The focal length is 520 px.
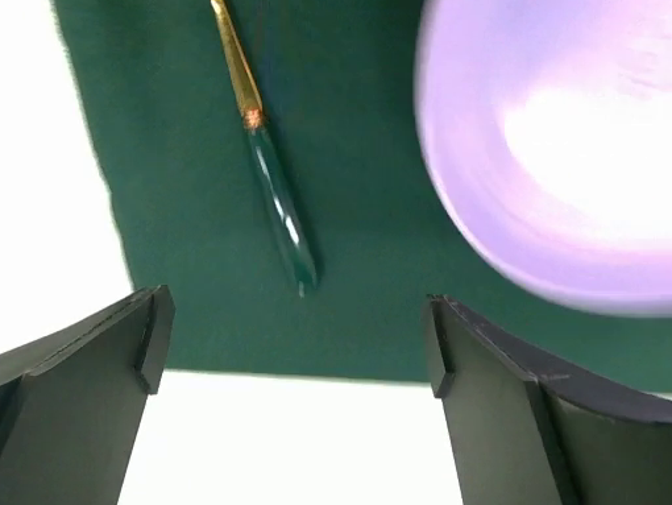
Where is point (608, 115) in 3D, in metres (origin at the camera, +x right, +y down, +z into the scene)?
(0.097, -0.049, 0.186)

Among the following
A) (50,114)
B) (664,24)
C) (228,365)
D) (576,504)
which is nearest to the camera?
(576,504)

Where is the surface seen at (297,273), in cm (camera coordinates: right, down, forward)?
(-1.8, 0.9, 23.3)

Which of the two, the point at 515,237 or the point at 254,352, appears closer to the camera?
the point at 515,237

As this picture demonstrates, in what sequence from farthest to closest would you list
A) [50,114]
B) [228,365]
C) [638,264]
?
[228,365] → [638,264] → [50,114]

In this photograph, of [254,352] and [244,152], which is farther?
[254,352]

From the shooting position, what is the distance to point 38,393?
0.274 feet

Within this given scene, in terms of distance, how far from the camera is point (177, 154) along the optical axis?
0.647 feet

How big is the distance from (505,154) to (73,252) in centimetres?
19.0

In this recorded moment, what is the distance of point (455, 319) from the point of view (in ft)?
0.41

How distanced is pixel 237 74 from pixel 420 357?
0.17m

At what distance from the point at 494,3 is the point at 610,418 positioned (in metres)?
0.14

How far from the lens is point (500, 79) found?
174 mm

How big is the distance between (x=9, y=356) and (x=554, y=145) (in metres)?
0.18

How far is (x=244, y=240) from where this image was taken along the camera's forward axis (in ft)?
0.73

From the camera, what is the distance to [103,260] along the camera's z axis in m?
0.23

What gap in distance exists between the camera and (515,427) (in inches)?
3.46

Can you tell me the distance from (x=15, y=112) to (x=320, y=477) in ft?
0.93

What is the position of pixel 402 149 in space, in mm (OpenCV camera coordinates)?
(25, -38, 194)

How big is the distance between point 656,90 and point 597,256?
6.8 centimetres

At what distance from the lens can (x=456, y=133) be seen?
0.18 m

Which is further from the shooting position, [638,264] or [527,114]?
[638,264]

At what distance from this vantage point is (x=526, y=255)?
8.13 inches
